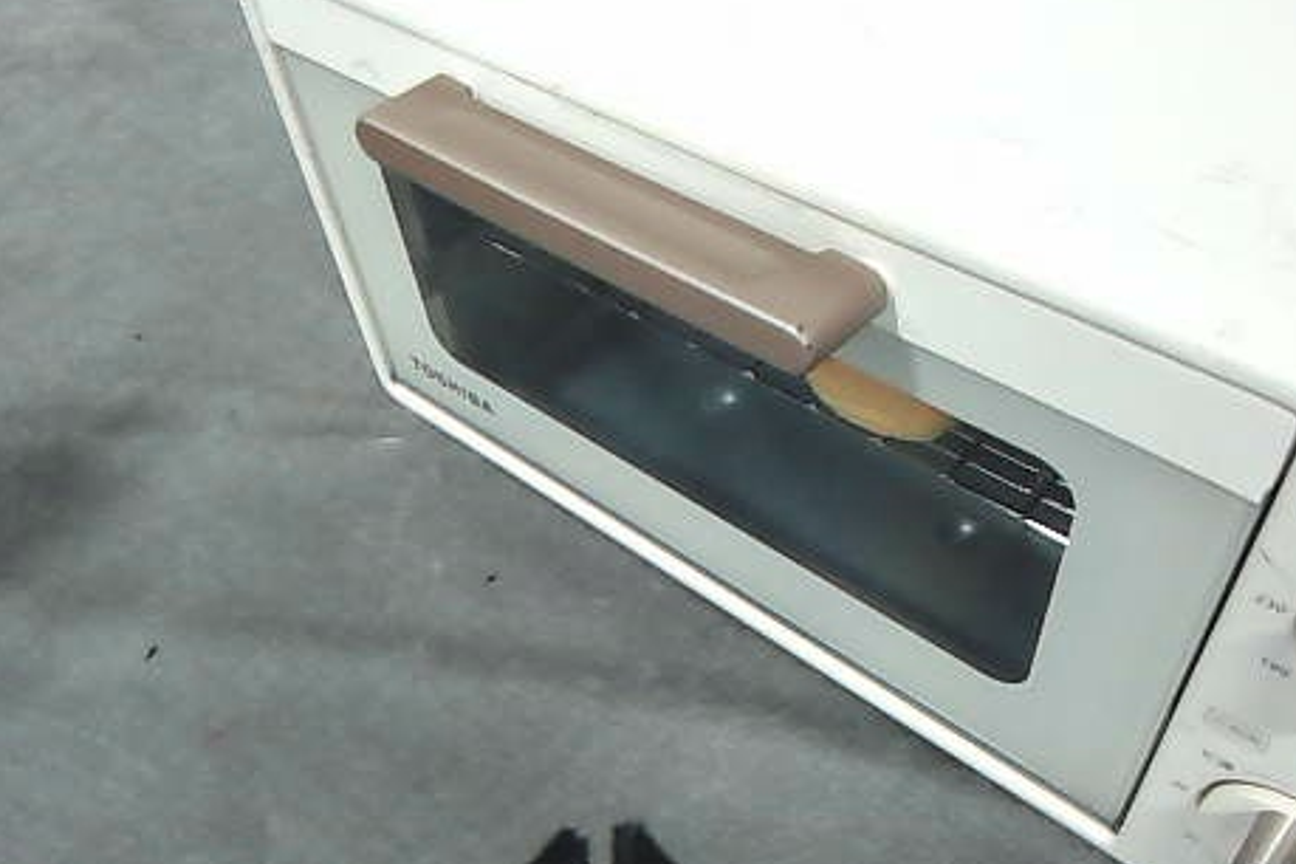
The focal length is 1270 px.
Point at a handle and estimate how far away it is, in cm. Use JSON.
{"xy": [780, 300], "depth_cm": 24.9}
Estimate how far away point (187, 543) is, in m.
0.49
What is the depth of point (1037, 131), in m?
0.25
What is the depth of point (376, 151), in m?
0.32
